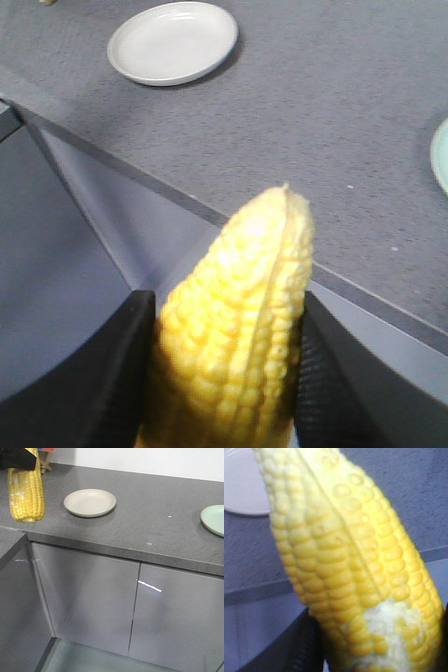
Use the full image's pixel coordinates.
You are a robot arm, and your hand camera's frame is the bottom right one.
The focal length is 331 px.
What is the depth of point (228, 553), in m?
0.516
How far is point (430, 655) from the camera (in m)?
0.082
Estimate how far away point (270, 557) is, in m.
0.521
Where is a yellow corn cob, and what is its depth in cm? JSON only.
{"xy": [344, 570], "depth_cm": 9.3}
